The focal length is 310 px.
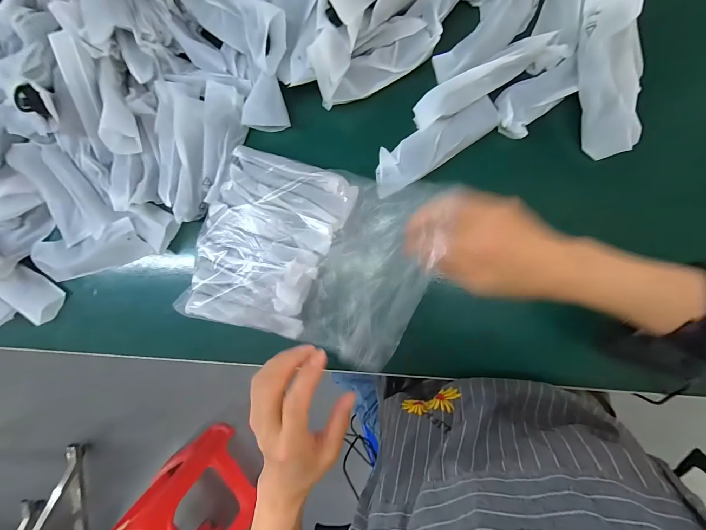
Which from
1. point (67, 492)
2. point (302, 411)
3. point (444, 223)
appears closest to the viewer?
point (302, 411)

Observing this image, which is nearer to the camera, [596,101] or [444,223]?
[444,223]

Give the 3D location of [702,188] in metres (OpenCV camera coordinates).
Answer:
(0.526, -0.115, 0.461)

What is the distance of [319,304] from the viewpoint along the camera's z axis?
1.255 feet

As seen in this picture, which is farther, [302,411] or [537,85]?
[537,85]

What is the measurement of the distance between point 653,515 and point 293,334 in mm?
316

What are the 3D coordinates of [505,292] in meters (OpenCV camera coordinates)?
(0.129, 0.024, 0.260)

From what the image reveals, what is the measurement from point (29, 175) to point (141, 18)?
0.248m

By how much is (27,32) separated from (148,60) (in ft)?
0.400

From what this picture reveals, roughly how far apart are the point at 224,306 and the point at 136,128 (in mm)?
242

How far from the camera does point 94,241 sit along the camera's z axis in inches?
15.90

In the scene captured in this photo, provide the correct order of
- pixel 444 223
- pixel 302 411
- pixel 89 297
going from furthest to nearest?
pixel 89 297 → pixel 444 223 → pixel 302 411

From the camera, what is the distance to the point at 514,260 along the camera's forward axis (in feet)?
0.786

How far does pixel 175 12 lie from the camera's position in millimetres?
355

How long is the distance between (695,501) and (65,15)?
0.637 metres

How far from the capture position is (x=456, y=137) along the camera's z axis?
34.5 centimetres

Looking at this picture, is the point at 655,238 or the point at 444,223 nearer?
the point at 444,223

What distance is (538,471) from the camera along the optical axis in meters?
0.203

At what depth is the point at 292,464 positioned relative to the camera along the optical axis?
23.6cm

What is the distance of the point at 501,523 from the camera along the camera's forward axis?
18.1cm

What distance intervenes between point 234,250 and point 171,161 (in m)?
0.140

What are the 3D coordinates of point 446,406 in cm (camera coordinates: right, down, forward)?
(9.6, 14.4, 31.4)

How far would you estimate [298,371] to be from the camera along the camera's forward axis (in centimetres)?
24.4
